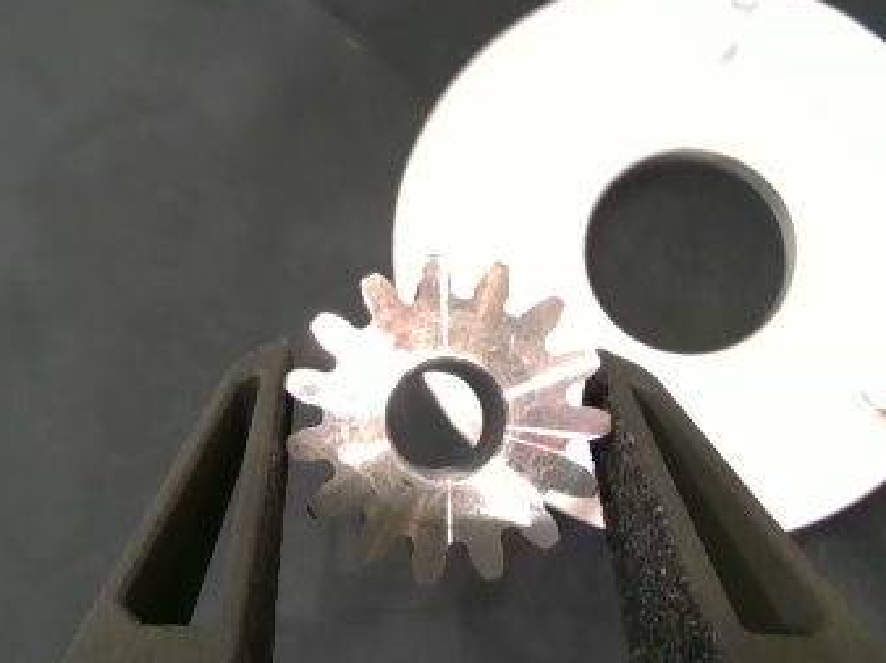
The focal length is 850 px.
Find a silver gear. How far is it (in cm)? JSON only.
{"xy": [433, 507], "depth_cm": 10.9}
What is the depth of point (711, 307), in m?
0.210
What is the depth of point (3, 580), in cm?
21.1
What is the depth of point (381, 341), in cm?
11.0
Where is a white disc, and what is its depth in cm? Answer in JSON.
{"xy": [648, 72], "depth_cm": 21.0}
